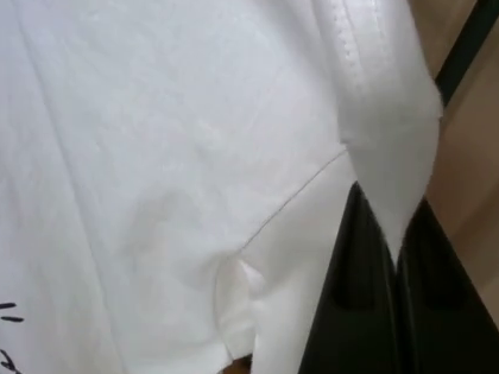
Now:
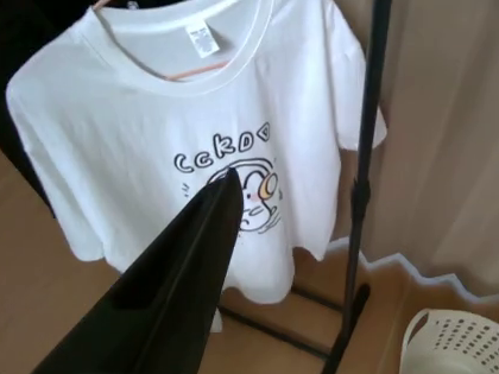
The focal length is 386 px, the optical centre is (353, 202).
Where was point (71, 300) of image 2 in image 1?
out of view
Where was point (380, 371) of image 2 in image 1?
out of view
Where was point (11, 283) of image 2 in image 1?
out of view
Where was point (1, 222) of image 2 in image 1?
out of view
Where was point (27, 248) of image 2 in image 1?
out of view
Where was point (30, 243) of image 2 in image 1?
out of view
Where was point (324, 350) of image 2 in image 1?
out of view
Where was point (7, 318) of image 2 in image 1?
out of view
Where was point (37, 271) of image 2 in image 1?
out of view
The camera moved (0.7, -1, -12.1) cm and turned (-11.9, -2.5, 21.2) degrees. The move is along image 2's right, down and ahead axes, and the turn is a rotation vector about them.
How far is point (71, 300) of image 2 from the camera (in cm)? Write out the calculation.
Same point in image 1: out of view, so can't triangulate
Depth by eye ~ 118.1 cm
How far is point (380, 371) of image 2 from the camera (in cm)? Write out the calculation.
Same point in image 1: out of view, so can't triangulate
Depth by eye ~ 116.0 cm
